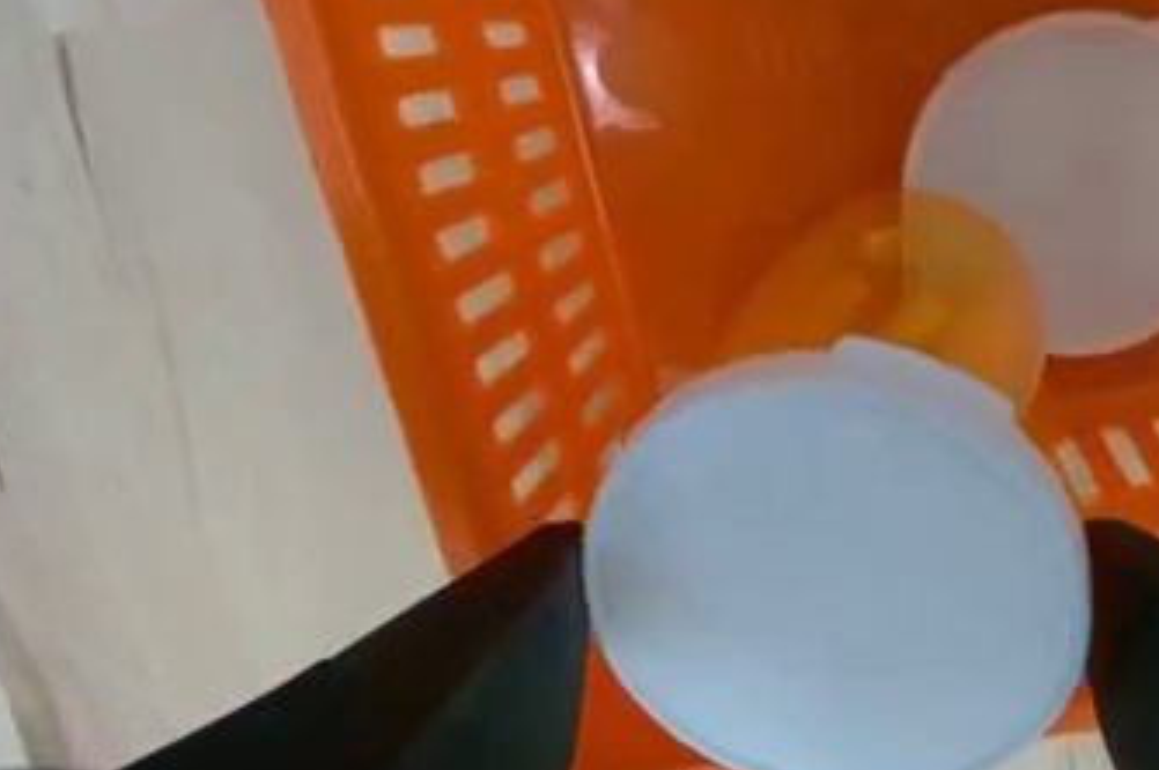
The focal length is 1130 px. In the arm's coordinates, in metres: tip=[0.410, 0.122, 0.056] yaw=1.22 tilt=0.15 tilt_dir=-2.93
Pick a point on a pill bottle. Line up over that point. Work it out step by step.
Pill bottle: pixel (834, 570)
Going straight down, the gripper lands at: (844, 573)
Error right in the image: about -0.001 m
Error up in the image: about 0.007 m
Image right, in the arm's axes = (cos(yaw), sin(yaw)) = (cos(1.22), sin(1.22)) = (0.344, 0.939)
Image up, in the arm's axes = (-sin(yaw), cos(yaw)) = (-0.939, 0.344)
Move = error right * image right + error up * image up = -0.001 * (0.344, 0.939) + 0.007 * (-0.939, 0.344) = (-0.007, 0.001) m
Target = tip + move = (0.410, 0.122) + (-0.007, 0.001) = (0.403, 0.123) m
Distance to move = sqrt((-0.007)^2 + 0.001^2) = 0.007 m
Lined up already (within 0.02 m)? 0.007 < 0.02, so yes
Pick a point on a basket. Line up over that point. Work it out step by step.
Basket: pixel (491, 265)
Going straight down, the gripper lands at: (844, 573)
Error right in the image: about -0.039 m
Error up in the image: about 0.027 m
Image right, in the arm's axes = (cos(yaw), sin(yaw)) = (cos(1.22), sin(1.22)) = (0.344, 0.939)
Image up, in the arm's axes = (-sin(yaw), cos(yaw)) = (-0.939, 0.344)
Move = error right * image right + error up * image up = -0.039 * (0.344, 0.939) + 0.027 * (-0.939, 0.344) = (-0.039, -0.027) m
Target = tip + move = (0.410, 0.122) + (-0.039, -0.027) = (0.371, 0.095) m
Distance to move = sqrt((-0.039)^2 + (-0.027)^2) = 0.047 m
Lined up already (within 0.02 m)? 0.047 >= 0.02, so no
